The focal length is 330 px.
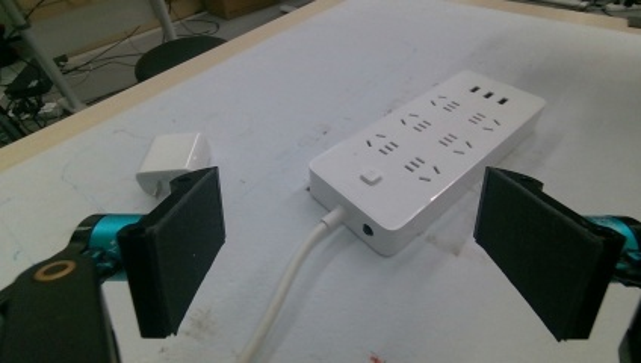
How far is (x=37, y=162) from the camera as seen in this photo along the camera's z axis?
0.30 meters

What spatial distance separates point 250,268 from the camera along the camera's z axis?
0.718 feet

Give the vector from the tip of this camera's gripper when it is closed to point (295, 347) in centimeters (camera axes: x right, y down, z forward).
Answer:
(-2.4, 8.5, 6.8)

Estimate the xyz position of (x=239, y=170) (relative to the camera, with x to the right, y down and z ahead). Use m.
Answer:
(-0.072, -0.010, 0.296)

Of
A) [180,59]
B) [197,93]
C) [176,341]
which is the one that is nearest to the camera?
[176,341]

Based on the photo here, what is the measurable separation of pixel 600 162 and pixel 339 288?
27.4 centimetres

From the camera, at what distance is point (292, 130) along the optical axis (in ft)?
1.13

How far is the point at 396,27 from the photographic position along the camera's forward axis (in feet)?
1.84

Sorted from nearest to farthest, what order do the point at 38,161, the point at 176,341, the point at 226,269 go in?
the point at 176,341 → the point at 226,269 → the point at 38,161

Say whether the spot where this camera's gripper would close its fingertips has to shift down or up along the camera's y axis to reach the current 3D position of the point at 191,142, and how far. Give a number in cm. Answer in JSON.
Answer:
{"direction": "up", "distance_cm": 4.0}

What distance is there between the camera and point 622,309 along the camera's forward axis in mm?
196

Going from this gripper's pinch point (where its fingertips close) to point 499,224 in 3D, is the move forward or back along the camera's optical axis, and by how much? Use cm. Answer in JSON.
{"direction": "back", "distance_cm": 1.9}

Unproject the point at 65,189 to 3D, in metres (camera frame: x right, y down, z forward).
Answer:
(-0.218, 0.008, 0.279)

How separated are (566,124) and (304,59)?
335 millimetres

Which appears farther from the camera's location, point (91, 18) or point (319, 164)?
point (91, 18)

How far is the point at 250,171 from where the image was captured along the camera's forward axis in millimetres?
294

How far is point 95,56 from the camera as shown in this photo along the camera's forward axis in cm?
201.7

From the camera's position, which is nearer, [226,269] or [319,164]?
[226,269]

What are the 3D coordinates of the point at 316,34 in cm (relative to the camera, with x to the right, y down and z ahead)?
(-0.4, -24.8, 55.2)

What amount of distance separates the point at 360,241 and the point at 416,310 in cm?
5.9

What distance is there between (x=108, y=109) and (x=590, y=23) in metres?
0.69

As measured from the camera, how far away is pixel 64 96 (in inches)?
57.87

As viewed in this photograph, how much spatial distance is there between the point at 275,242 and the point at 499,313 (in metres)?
0.15

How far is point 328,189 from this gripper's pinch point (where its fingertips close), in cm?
12.5

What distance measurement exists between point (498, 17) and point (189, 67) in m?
0.53

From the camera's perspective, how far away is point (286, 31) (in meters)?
0.56

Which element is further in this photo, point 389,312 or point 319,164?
point 319,164
